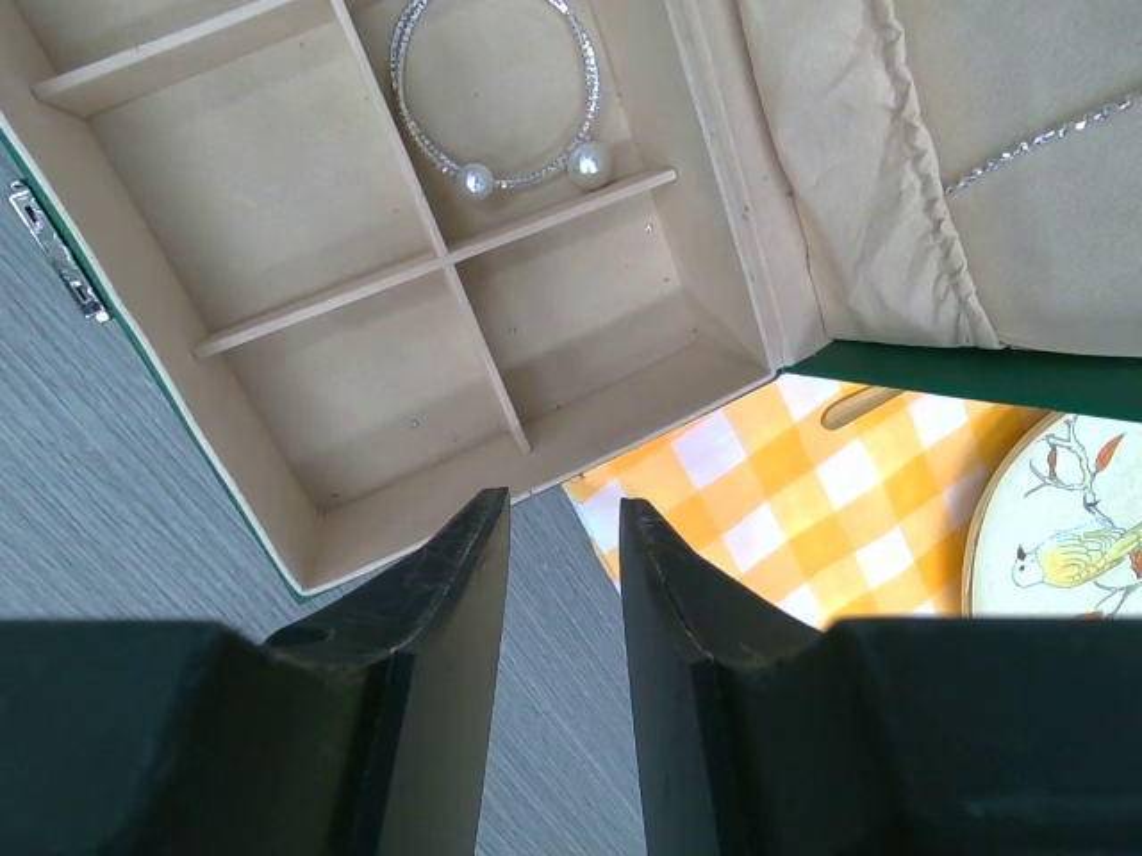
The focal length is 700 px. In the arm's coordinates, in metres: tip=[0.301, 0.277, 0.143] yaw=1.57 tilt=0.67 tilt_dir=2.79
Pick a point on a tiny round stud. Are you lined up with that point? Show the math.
Tiny round stud: at (589, 164)
Spot straight below the gripper: (482, 398)
Offset right in the picture ≈ 0.037 m
Offset up in the picture ≈ 0.082 m
Picture right, in the arm's axes = (cos(yaw), sin(yaw)) = (cos(1.57), sin(1.57)) = (0.001, 1.000)
Picture up, in the arm's axes = (-sin(yaw), cos(yaw)) = (-1.000, 0.001)
Move = offset right × picture right + offset up × picture up = 0.037 × (0.001, 1.000) + 0.082 × (-1.000, 0.001) = (-0.082, 0.037) m
Target = tip + move = (0.301, 0.277) + (-0.082, 0.037) = (0.219, 0.314) m
Length of the move = √((-0.082)² + 0.037²) = 0.090 m
Lined up (within 0.02 m)? 0.090 ≥ 0.02, so no
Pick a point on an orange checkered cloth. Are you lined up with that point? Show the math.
Orange checkered cloth: at (843, 521)
Spot straight below the gripper: (482, 398)
Offset right in the picture ≈ 0.166 m
Offset up in the picture ≈ -0.067 m
Picture right, in the arm's axes = (cos(yaw), sin(yaw)) = (cos(1.57), sin(1.57)) = (0.001, 1.000)
Picture up, in the arm's axes = (-sin(yaw), cos(yaw)) = (-1.000, 0.001)
Move = offset right × picture right + offset up × picture up = 0.166 × (0.001, 1.000) + (-0.067) × (-1.000, 0.001) = (0.067, 0.166) m
Target = tip + move = (0.301, 0.277) + (0.067, 0.166) = (0.368, 0.443) m
Length of the move = √(0.067² + 0.166²) = 0.179 m
Lined up (within 0.02 m)? 0.179 ≥ 0.02, so no
